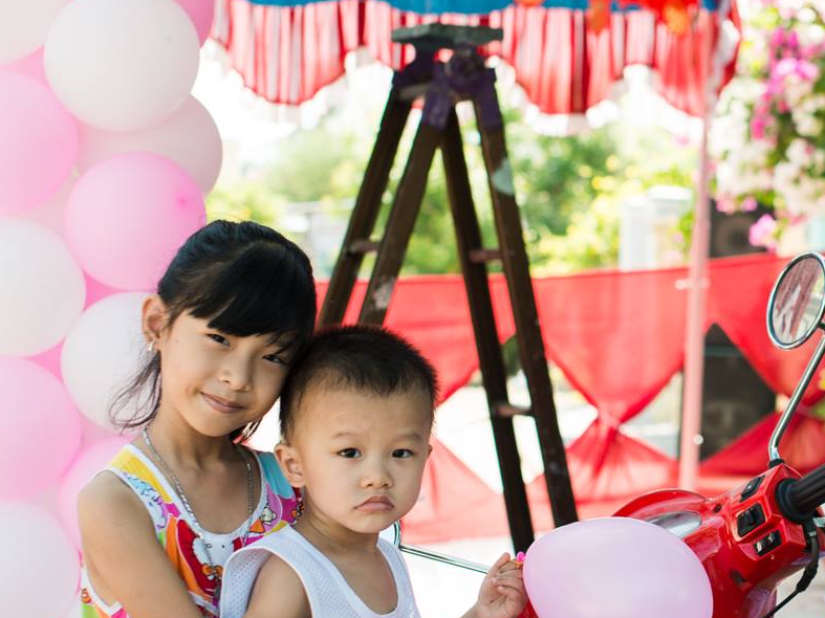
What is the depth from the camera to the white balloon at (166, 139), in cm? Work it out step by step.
Edge pixels: (82, 128), (222, 153)
Actual size parallel to the image plane ≈ 32.3 cm
Size in the image = sqrt((222 - 82)^2 + (153 - 128)^2) = 142 px
Focal length ≈ 1740 px
Distance from the camera = focal length * actual size / size in the image = 1740 * 32.3 / 142 = 395.8 cm
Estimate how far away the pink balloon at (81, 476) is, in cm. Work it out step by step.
Edge pixels: (124, 436), (72, 542)
Actual size parallel to the image plane ≈ 25.9 cm
Size in the image = sqrt((124 - 72)^2 + (542 - 436)^2) = 118 px
Distance from the camera = focal length * actual size / size in the image = 1740 * 25.9 / 118 = 381.9 cm
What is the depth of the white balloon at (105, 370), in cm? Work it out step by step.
Edge pixels: (116, 293), (116, 431)
Actual size parallel to the image plane ≈ 29.6 cm
Size in the image = 431 - 293 = 138 px
Distance from the camera = focal length * actual size / size in the image = 1740 * 29.6 / 138 = 373.2 cm
